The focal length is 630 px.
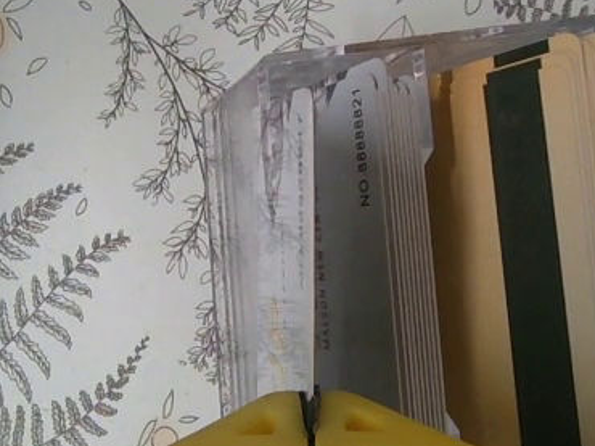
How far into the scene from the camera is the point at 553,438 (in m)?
0.121

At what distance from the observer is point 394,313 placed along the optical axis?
0.125m

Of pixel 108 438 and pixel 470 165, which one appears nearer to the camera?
pixel 470 165

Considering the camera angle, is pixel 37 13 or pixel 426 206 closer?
pixel 426 206

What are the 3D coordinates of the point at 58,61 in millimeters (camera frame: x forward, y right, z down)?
(177, -68, -46)

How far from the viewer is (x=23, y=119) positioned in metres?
0.177

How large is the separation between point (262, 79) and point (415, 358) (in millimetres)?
68

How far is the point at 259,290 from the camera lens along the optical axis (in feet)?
0.496

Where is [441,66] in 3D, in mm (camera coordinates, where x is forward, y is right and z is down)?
(132, 31, -33)

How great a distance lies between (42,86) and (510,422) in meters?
0.148

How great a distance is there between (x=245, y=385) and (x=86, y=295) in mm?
50

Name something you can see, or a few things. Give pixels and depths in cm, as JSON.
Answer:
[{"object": "pale grey credit card", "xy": [352, 218], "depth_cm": 13.2}]

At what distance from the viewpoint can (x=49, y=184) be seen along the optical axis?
17.6cm

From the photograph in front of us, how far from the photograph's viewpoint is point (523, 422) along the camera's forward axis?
126mm

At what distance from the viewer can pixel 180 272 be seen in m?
0.176

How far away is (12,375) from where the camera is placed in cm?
17.4

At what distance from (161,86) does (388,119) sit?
3.11 inches
